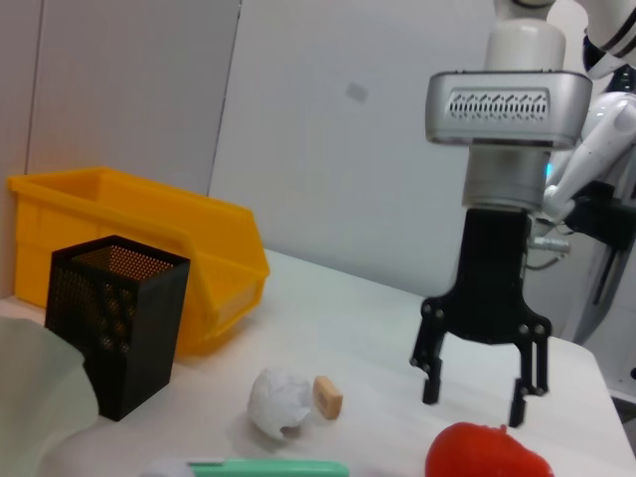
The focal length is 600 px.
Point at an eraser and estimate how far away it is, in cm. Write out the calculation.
Position in the image: (328, 397)
Endpoints: (328, 379), (328, 419)
Apparent size = 419 - 379 = 40 px
Physical size: about 3.3 cm
Distance = focal length * physical size / apparent size = 600 * 3.3 / 40 = 49.5 cm
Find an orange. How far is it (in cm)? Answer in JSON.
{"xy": [486, 455], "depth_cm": 39.4}
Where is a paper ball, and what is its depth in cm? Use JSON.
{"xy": [278, 401], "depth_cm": 44.7}
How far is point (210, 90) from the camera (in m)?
0.883
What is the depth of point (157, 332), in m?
0.452
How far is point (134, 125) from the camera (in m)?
0.719
